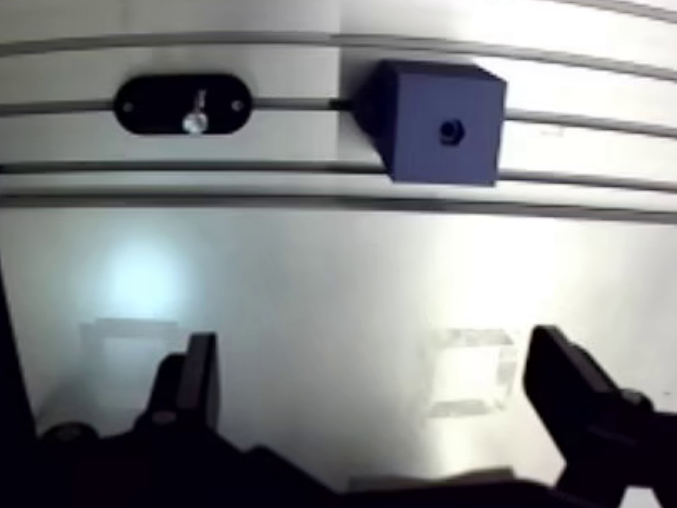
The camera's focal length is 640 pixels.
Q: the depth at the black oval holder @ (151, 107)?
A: 0.450 metres
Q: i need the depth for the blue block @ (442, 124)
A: 0.424 metres
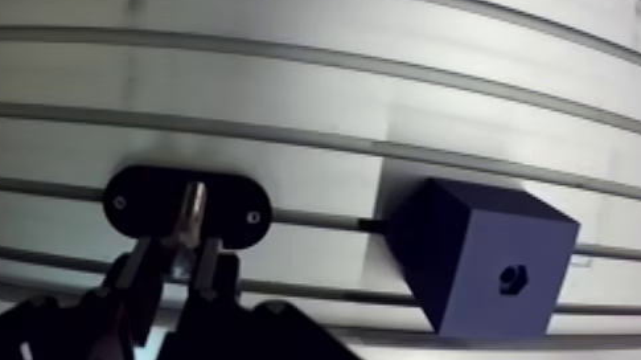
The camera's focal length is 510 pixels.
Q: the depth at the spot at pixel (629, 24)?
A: 0.310 metres
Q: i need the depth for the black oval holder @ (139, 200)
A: 0.289 metres
